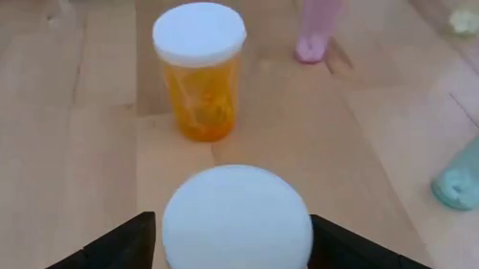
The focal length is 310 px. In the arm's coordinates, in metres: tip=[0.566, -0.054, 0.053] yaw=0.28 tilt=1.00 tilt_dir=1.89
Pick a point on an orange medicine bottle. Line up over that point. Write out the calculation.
Orange medicine bottle: at (235, 238)
Where the gripper would land: (230, 229)
Error right in the image: about 0.001 m
Error up in the image: about -0.012 m
Image right, in the arm's axes = (cos(yaw), sin(yaw)) = (cos(0.28), sin(0.28)) = (0.961, 0.276)
Image up, in the arm's axes = (-sin(yaw), cos(yaw)) = (-0.276, 0.961)
Move = error right * image right + error up * image up = 0.001 * (0.961, 0.276) + (-0.012) * (-0.276, 0.961) = (0.004, -0.011) m
Target = tip + move = (0.566, -0.054) + (0.004, -0.011) = (0.570, -0.065) m
Length of the move = sqrt(0.004^2 + (-0.011)^2) = 0.012 m
Lined up before the move (within 0.02 m)? 0.012 < 0.02, so yes
